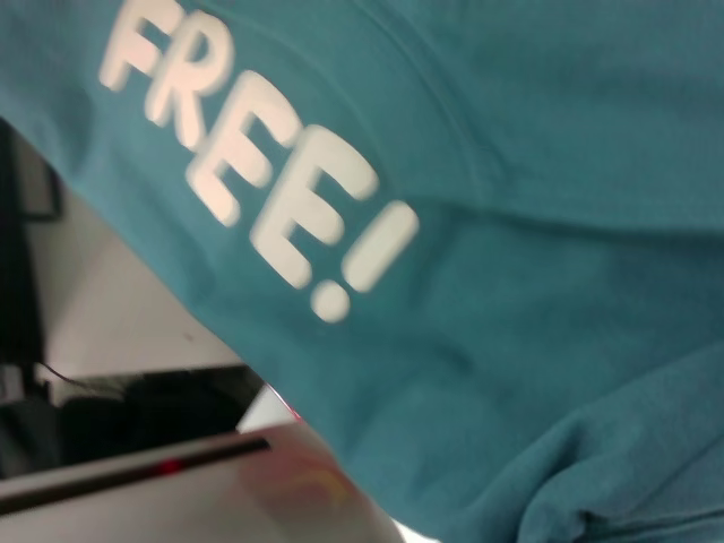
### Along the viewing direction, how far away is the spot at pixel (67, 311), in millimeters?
542 millimeters

